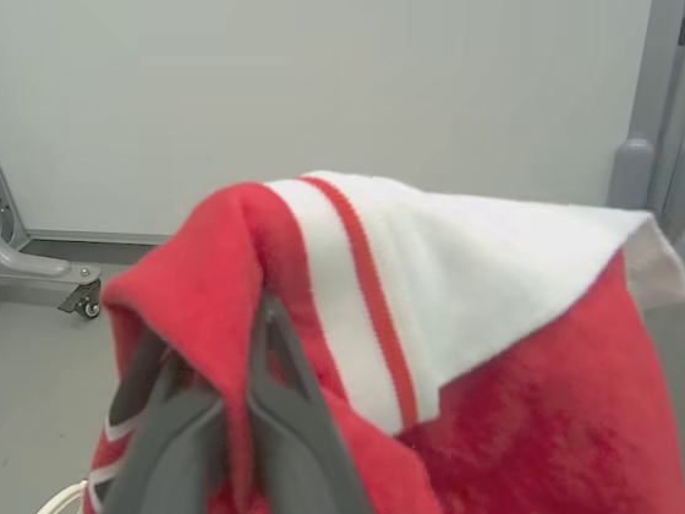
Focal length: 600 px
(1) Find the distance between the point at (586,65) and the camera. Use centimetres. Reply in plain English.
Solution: The point at (586,65) appears at a camera distance of 74.4 cm.
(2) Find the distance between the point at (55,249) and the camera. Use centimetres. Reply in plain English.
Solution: The point at (55,249) appears at a camera distance of 105.9 cm.
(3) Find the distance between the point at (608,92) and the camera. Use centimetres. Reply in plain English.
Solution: The point at (608,92) appears at a camera distance of 75.7 cm.
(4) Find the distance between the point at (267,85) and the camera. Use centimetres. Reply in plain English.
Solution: The point at (267,85) appears at a camera distance of 81.2 cm.
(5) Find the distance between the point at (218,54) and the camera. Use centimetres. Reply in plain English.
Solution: The point at (218,54) appears at a camera distance of 79.8 cm.
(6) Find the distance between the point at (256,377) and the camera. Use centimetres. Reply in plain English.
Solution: The point at (256,377) appears at a camera distance of 8.5 cm.
